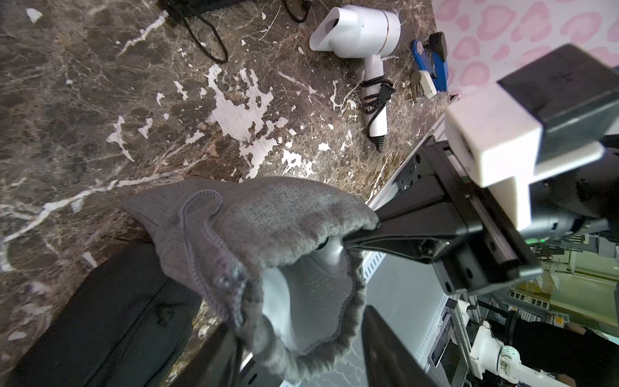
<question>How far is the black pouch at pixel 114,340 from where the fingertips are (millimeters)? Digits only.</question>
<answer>163</answer>
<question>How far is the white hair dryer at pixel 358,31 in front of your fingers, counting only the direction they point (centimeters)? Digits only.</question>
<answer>32.7</answer>
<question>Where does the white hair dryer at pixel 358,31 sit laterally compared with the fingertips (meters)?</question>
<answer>right by 0.083</answer>
